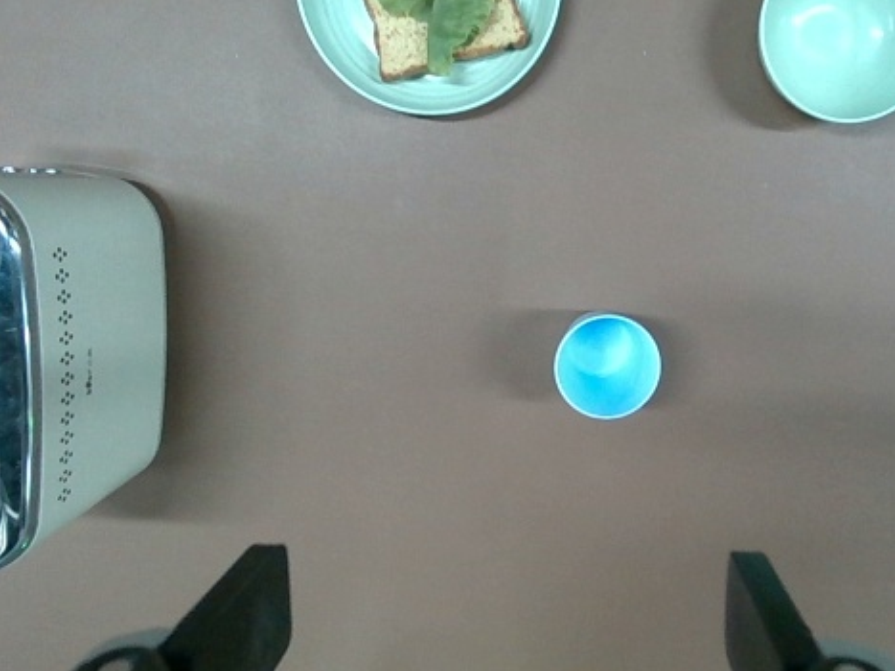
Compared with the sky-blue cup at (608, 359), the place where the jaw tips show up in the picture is lower.
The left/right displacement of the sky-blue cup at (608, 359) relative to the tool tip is 5.2 cm to the right.
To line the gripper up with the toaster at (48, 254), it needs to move 30.0 cm to the left.
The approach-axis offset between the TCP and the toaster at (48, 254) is 29.3 cm.
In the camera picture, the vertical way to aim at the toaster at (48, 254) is up.
